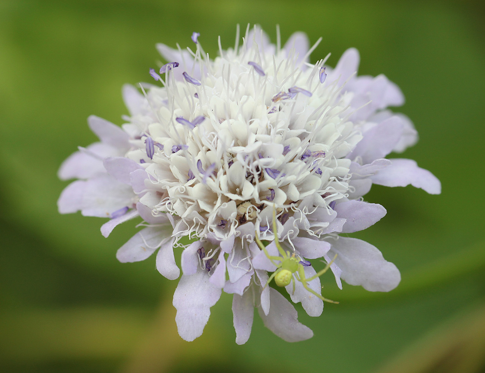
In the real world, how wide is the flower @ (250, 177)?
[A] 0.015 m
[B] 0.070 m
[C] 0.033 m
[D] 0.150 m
C
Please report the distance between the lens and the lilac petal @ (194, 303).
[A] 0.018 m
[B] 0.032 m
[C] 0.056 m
C
